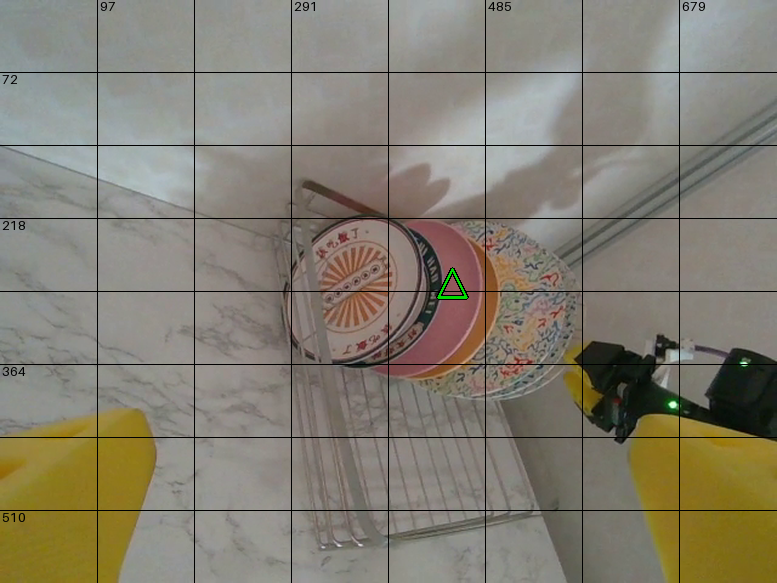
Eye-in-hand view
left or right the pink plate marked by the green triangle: right
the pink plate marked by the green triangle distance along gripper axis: 39.2 centimetres
